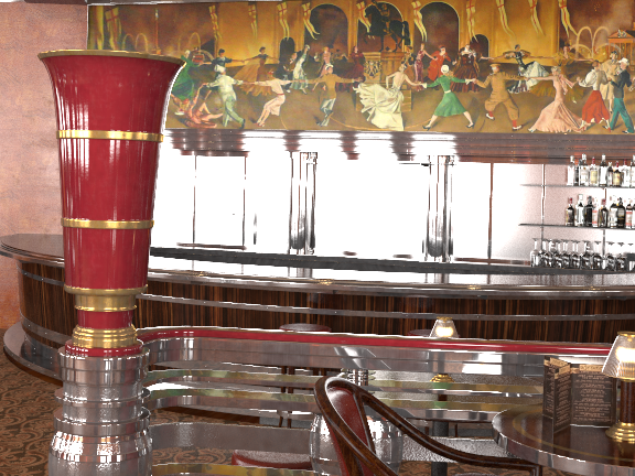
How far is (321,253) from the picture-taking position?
9.85 meters

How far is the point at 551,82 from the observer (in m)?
9.21

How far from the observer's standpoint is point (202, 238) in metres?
10.5

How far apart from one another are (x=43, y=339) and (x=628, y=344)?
6.88m

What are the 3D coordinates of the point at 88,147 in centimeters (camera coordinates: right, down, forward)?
(-58, -23, 244)

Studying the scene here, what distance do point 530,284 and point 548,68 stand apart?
320 centimetres

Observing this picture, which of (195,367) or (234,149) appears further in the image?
(234,149)

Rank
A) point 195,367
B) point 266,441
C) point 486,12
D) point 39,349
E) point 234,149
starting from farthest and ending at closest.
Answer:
1. point 234,149
2. point 486,12
3. point 39,349
4. point 195,367
5. point 266,441

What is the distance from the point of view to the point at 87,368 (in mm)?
2489

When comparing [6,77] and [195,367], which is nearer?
[195,367]

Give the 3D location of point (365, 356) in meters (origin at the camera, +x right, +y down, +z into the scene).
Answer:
(0.14, 0.34, 2.81)

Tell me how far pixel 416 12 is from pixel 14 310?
17.4 ft

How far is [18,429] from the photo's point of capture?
258 inches

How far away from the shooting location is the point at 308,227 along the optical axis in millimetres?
10007

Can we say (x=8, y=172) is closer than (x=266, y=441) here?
No

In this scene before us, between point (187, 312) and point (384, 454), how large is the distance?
4.53 meters

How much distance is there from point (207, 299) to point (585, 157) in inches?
160

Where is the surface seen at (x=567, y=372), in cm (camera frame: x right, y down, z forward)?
(62, 33, 248)

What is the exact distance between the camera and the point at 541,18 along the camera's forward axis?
9.20 m

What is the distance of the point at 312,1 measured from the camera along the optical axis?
980 cm

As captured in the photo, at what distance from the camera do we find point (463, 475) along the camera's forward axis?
330 centimetres

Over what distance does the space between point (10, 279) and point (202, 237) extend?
2.15 m

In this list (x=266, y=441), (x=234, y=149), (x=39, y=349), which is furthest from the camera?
(x=234, y=149)
